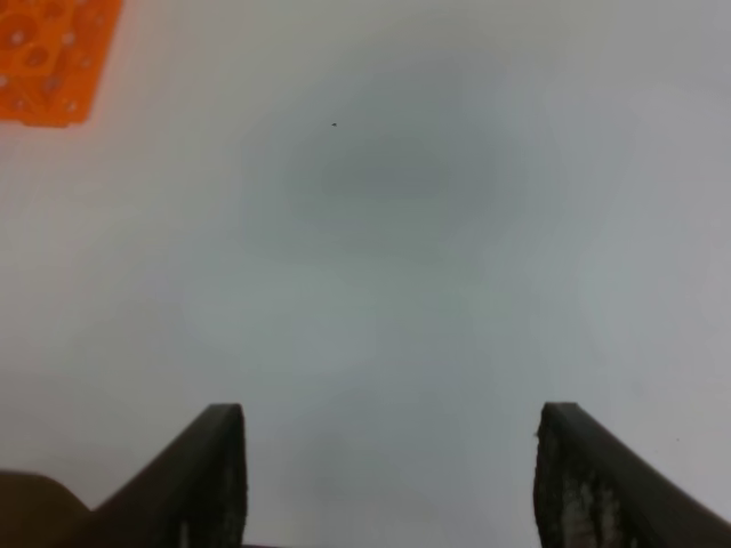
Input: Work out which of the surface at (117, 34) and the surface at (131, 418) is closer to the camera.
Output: The surface at (131, 418)
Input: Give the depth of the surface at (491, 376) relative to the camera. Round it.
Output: 15in
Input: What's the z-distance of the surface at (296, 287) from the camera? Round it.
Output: 16in
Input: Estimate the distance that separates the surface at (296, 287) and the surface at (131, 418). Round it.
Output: 4in
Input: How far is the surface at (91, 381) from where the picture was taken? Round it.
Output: 15in
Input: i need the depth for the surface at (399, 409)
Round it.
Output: 14in
